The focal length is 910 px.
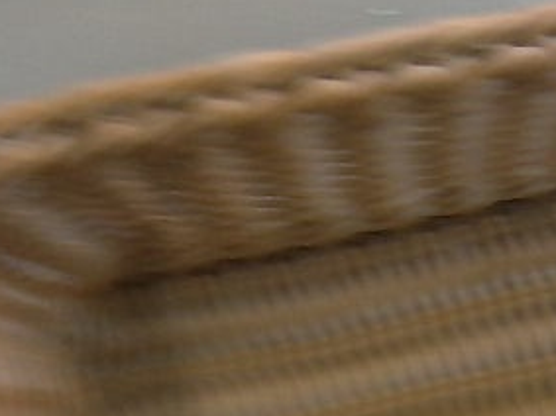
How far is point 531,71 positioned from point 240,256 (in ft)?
0.312

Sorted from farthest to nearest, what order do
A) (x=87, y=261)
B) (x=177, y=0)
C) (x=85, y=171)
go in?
1. (x=177, y=0)
2. (x=87, y=261)
3. (x=85, y=171)

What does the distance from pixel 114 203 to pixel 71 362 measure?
0.173ft

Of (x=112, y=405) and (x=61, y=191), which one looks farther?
(x=112, y=405)

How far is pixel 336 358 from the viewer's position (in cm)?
25.7

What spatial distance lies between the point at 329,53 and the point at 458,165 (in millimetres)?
55

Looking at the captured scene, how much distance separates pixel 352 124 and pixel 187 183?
0.143ft

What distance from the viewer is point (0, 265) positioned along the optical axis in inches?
9.26

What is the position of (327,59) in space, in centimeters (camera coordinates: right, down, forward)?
(1.1, -3.3, 21.0)

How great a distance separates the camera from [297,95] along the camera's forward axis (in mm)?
211

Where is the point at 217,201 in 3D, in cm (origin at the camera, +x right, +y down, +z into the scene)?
(-1.6, -0.2, 23.9)

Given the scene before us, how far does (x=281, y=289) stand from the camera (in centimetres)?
26.1

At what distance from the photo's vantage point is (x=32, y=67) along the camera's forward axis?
0.285 meters

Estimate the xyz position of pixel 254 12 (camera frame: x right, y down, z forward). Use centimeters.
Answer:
(-0.7, -5.9, 28.9)

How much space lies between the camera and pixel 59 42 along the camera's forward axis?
0.941ft

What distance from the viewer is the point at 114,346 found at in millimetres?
259

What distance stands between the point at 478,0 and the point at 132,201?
0.129 m

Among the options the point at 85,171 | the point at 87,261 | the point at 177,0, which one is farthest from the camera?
the point at 177,0

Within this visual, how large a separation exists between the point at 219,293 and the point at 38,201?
62mm

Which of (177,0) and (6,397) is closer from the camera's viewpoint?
(6,397)

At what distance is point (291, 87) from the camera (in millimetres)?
211

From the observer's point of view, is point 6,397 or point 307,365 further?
point 307,365

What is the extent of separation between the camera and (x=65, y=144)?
0.210 m
